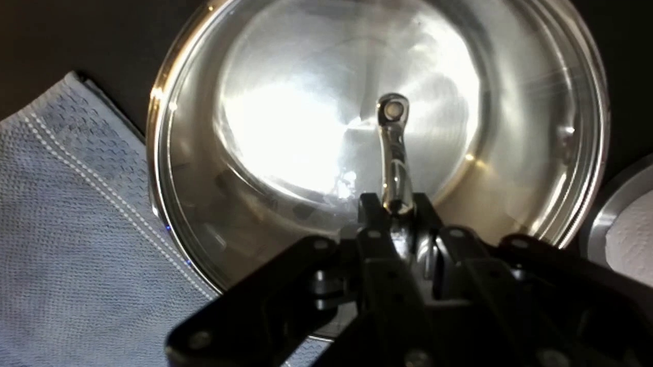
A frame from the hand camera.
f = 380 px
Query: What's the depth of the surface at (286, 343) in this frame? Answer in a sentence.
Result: The estimated depth of the surface at (286, 343) from the camera is 10.7 centimetres.
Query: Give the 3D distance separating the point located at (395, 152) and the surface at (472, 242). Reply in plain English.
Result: Straight-line distance, the point located at (395, 152) to the surface at (472, 242): 5.7 centimetres.
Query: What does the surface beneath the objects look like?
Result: It is a dark, nearly black surface.
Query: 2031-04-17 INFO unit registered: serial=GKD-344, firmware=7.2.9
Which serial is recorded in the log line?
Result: GKD-344
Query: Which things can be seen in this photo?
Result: A shiny metal pan or bowl, a blue-grey cloth, a black gripper, a shiny metal tool, and part of a round object at the right edge
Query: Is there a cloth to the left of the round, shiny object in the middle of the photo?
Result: Yes, there is a cloth on the left.
